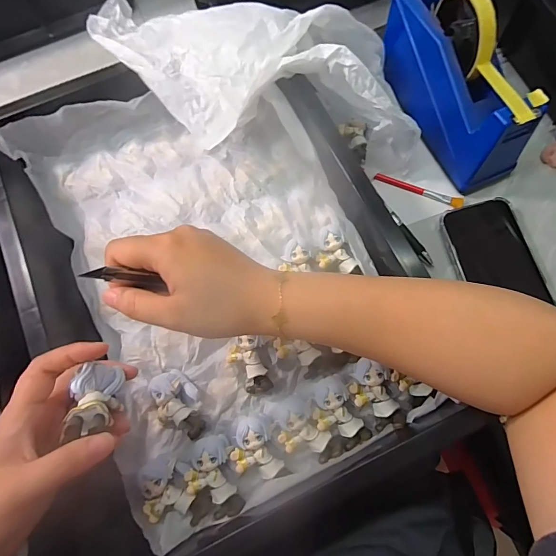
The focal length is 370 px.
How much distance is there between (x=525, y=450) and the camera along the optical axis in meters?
0.219

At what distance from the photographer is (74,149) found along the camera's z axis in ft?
1.411

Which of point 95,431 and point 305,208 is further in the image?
point 305,208

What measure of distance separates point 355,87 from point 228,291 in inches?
9.25

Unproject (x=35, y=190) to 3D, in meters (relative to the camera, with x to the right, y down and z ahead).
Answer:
(-0.246, -0.088, 0.406)

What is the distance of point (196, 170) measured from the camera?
0.416 m

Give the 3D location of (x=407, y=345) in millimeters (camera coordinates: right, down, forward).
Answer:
(80, 42, 223)

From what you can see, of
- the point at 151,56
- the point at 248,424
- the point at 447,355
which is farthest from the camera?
the point at 151,56

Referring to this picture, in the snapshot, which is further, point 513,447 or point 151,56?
point 151,56

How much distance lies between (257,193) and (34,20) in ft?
1.235

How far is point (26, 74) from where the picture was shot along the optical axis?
20.48 inches

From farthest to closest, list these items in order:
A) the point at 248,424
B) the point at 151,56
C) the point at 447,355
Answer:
1. the point at 151,56
2. the point at 248,424
3. the point at 447,355

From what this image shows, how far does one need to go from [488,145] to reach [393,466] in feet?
1.435

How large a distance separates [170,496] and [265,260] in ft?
0.709

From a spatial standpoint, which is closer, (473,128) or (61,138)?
(473,128)

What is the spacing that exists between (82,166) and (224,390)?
29.1 centimetres

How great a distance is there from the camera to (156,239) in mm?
226

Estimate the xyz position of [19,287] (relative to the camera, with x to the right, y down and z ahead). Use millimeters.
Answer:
(-207, 9, 319)

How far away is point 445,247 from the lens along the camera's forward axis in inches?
15.39

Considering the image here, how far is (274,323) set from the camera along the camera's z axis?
229 mm

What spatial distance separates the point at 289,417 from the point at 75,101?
366 millimetres

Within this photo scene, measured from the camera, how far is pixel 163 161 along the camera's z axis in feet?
1.402

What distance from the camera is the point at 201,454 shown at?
29.7 centimetres
